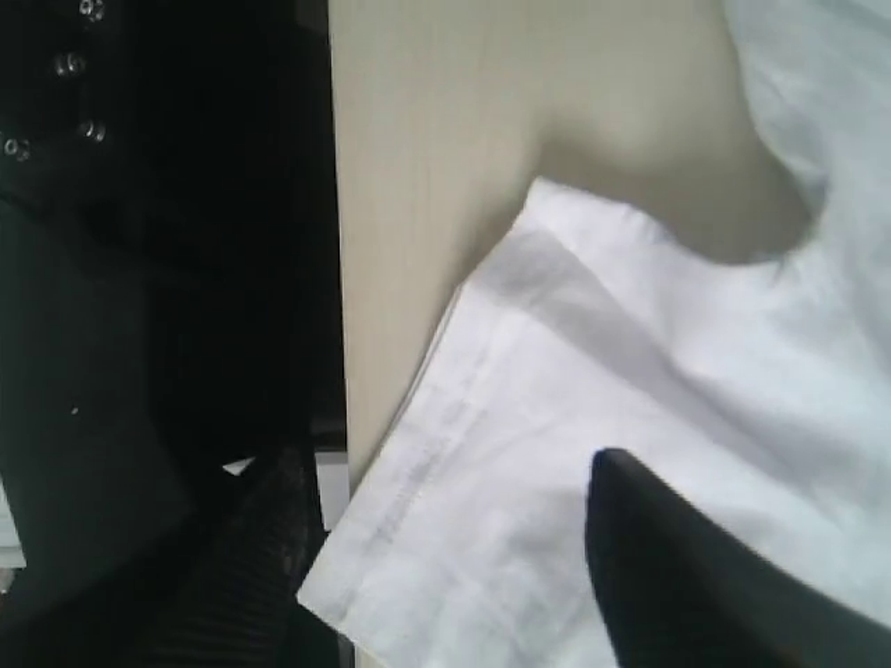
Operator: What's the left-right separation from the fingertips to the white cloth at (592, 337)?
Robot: 0.045 meters right
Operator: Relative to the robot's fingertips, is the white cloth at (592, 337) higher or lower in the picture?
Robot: higher
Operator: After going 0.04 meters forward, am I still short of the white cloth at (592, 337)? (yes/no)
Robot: yes
